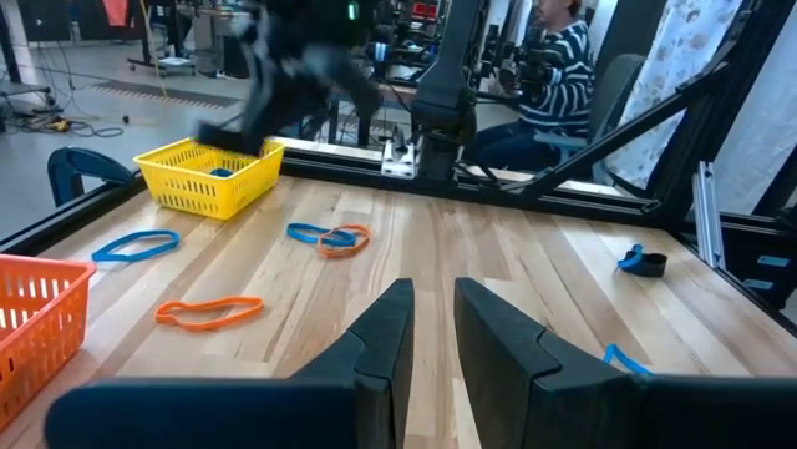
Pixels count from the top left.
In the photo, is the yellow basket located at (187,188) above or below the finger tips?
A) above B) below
A
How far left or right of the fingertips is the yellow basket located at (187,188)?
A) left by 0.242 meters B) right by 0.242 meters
A
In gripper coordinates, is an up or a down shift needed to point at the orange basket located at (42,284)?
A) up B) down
B
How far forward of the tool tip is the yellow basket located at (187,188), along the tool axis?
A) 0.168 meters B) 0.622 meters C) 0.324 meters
C
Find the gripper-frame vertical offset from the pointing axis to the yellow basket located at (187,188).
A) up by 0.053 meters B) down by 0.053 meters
B
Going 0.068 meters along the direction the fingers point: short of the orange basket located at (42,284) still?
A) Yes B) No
A
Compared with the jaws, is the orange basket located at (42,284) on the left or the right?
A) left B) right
A
